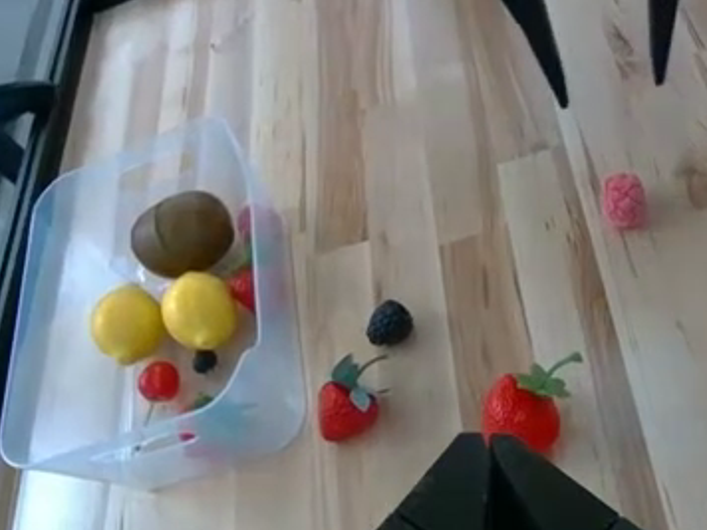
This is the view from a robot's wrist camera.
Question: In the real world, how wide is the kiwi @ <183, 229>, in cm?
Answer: Approx. 6.3cm

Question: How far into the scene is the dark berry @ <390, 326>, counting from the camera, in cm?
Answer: Approx. 35.2cm

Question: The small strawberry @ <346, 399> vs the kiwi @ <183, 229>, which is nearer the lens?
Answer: The small strawberry

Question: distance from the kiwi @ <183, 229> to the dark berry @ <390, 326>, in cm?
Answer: Approx. 14.7cm

